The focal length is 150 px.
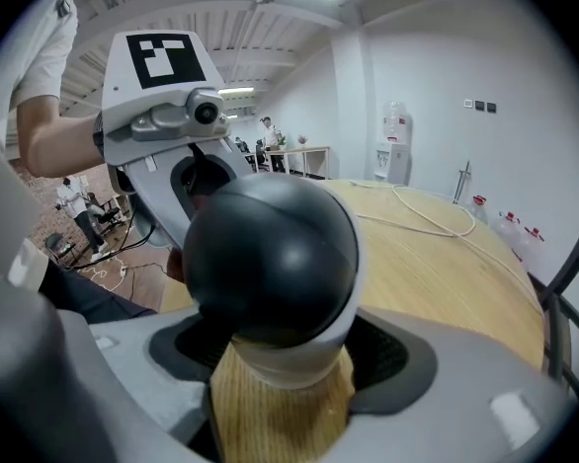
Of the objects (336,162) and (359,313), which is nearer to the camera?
(359,313)

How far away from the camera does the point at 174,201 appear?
0.075 meters

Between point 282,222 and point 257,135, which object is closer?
point 282,222

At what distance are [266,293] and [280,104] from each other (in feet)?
13.802

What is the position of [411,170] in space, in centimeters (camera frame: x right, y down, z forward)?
(133.7, -67.0, 130.6)

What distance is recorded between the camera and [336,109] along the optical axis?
1.807 m

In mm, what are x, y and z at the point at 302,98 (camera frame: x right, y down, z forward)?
(265, -2517, 2256)

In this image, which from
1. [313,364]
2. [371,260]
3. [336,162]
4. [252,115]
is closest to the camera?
[313,364]

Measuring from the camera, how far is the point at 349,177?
203.3cm

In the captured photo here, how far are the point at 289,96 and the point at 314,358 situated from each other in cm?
387.8

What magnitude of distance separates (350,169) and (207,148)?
7.378 ft

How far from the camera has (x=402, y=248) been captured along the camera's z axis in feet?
0.498

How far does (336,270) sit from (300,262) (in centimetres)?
1.9

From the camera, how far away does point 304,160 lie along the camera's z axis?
308.4 centimetres

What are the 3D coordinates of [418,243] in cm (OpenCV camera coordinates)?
(16.2, 1.5, 15.4)

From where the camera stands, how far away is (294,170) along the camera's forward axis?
3.664 m

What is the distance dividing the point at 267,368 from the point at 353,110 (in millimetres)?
2320

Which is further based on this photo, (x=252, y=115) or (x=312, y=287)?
(x=252, y=115)

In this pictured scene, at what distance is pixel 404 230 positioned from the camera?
0.180m

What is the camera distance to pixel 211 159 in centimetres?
9.8

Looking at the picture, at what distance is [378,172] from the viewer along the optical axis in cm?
149.0

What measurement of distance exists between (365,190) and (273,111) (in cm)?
431.1

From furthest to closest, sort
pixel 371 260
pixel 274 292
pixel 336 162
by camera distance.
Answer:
pixel 336 162 > pixel 371 260 > pixel 274 292
